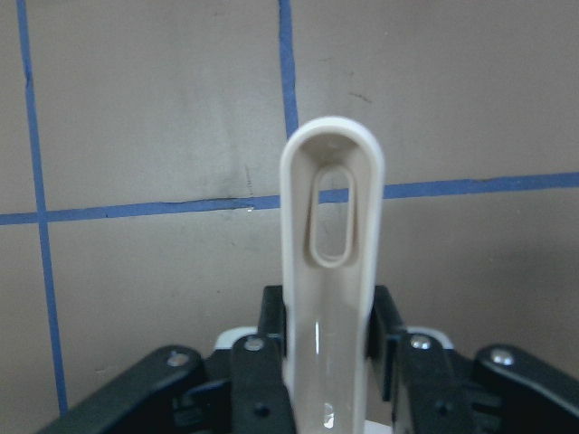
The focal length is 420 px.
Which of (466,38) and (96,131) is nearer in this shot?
(466,38)

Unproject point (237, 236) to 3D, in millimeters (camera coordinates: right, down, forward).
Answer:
(-43, 16, 323)

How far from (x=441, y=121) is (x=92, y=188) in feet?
0.921

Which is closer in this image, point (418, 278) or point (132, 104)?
point (418, 278)

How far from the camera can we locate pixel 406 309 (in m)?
0.294

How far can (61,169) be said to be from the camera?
0.358 m

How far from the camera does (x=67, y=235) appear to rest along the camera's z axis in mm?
360

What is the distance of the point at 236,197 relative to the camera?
12.67 inches

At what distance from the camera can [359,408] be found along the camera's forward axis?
0.156 m

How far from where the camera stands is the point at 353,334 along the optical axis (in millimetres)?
149

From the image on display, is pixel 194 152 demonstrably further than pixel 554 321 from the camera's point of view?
Yes

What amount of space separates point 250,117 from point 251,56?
4.5cm

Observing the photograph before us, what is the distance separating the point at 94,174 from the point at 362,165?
0.279m

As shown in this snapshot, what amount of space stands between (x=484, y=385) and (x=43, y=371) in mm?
389

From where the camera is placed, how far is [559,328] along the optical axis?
0.887ft

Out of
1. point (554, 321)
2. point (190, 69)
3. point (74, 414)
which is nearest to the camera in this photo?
point (74, 414)

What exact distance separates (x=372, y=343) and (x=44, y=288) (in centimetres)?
33.6

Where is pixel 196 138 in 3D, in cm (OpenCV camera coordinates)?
(-7.6, -6.1, 32.9)

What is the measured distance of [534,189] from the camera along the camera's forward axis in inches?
10.77

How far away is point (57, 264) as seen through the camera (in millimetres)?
363

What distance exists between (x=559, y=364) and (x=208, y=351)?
9.75 inches

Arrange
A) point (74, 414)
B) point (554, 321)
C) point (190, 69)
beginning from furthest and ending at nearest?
1. point (190, 69)
2. point (554, 321)
3. point (74, 414)

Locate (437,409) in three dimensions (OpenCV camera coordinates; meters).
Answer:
(0.028, 0.038, 0.081)
